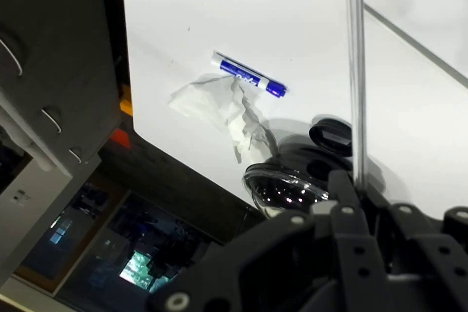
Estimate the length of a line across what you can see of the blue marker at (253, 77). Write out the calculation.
Real span ~ 12.2 cm
Edge pixels: (212, 57), (284, 93)
Apparent span = sqrt((284 - 212)**2 + (93 - 57)**2) = 80 px
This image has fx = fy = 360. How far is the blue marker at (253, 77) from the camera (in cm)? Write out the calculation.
Distance from the camera = focal length * real span / apparent span = 360 * 12.2 / 80 = 54.9 cm
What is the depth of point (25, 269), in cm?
370.9
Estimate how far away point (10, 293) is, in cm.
337.6
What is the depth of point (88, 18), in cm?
153.3
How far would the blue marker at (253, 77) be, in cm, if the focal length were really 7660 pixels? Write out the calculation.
Distance from the camera = focal length * real span / apparent span = 7660 * 12.2 / 80 = 1168.2 cm
